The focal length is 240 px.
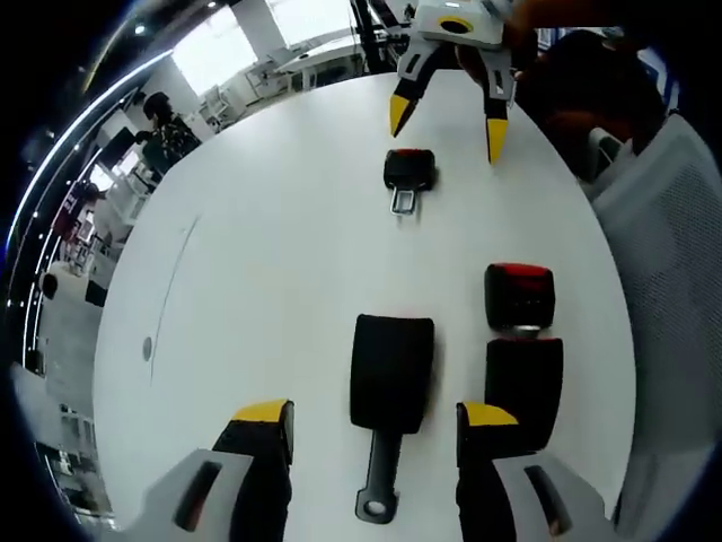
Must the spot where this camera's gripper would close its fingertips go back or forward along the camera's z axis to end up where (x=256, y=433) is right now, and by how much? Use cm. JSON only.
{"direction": "back", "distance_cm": 5.3}

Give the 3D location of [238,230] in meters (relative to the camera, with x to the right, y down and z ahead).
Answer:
(-0.180, -0.076, 0.282)

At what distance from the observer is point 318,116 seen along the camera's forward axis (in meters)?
0.379

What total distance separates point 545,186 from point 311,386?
31.0cm

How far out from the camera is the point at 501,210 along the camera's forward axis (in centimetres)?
19.9

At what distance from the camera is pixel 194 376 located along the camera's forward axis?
210 millimetres

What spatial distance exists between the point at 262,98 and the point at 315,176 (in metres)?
4.414

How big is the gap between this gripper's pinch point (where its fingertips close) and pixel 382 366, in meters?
0.029

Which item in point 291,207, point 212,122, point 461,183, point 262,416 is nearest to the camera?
point 262,416

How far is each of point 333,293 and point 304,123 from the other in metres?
0.386

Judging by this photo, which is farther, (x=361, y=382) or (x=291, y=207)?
(x=291, y=207)

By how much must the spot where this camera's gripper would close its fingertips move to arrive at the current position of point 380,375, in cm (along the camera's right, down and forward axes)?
(0.2, -0.4, 2.6)

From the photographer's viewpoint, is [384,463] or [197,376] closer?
[384,463]

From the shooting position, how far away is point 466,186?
22.0cm

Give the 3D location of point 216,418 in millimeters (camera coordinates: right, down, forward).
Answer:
(-163, 138, 184)

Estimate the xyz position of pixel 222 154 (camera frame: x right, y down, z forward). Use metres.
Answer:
(-0.380, -0.339, 0.453)

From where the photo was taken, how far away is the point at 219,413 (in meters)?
0.185

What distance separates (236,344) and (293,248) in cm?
11.8

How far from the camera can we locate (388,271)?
0.202m

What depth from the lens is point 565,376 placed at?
13.0cm

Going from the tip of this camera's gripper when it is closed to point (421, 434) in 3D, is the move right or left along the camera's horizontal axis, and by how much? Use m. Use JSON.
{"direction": "right", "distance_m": 0.032}

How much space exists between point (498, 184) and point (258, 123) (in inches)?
23.78

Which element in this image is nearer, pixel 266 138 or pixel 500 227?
pixel 500 227

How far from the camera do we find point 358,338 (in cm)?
15.3

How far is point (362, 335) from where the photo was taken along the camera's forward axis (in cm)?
15.3

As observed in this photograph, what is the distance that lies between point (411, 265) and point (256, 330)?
158mm

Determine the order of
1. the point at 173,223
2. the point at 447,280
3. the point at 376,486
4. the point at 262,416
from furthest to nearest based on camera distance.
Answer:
1. the point at 173,223
2. the point at 447,280
3. the point at 376,486
4. the point at 262,416
